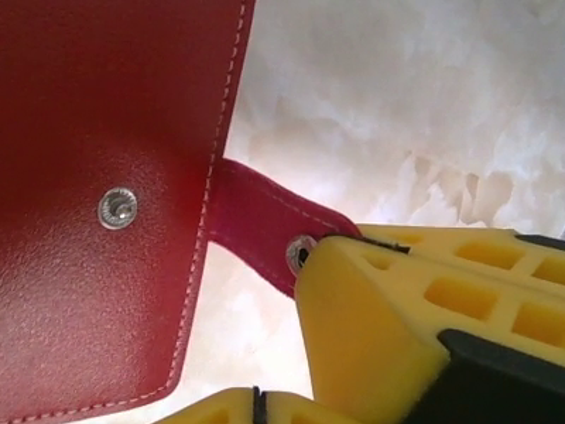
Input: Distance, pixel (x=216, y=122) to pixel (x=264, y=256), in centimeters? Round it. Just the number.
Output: 3
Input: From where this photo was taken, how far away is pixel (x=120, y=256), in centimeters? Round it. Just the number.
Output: 12
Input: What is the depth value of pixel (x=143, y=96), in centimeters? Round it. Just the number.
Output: 11
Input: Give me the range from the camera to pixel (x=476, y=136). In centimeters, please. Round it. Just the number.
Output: 22
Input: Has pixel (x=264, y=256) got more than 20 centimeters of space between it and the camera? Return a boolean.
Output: false
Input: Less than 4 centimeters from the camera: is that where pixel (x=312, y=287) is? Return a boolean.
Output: false
